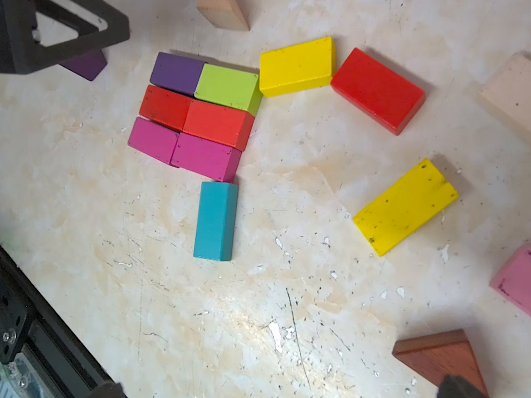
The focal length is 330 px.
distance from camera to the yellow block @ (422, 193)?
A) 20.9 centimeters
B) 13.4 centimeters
A
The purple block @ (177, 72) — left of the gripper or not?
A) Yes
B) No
A
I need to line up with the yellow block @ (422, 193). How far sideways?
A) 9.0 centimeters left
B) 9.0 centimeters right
B
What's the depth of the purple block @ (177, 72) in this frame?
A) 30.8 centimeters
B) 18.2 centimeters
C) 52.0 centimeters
A
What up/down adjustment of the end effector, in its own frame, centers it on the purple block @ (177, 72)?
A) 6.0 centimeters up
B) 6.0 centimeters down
A
